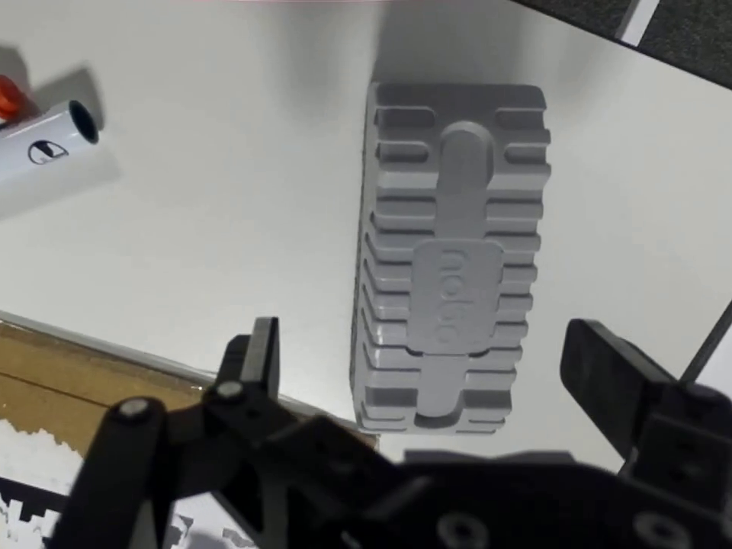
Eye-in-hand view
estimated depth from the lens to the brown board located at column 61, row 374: 9.2 inches
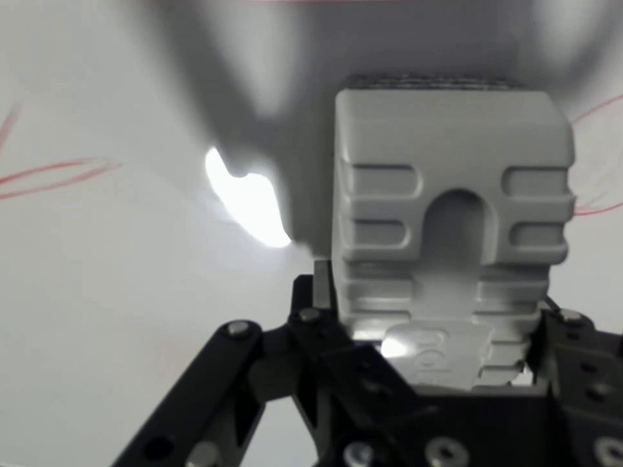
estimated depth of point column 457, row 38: 5.0 inches
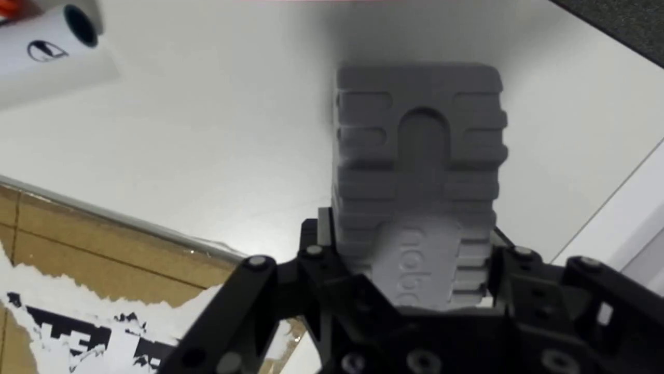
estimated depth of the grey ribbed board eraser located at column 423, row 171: 4.9 inches
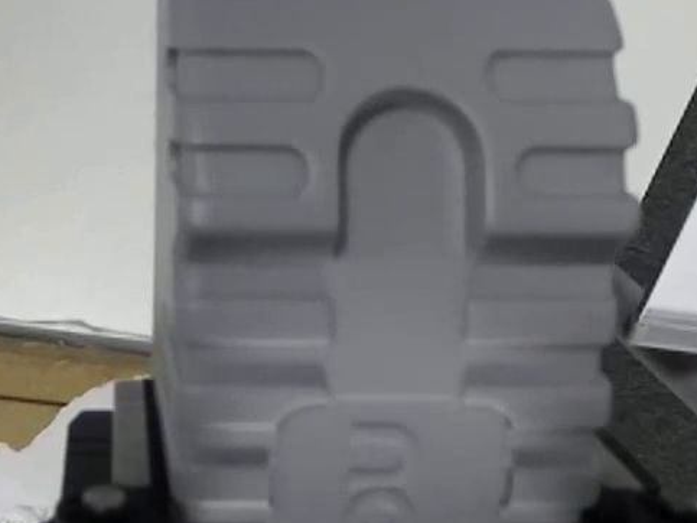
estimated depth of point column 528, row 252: 5.1 inches
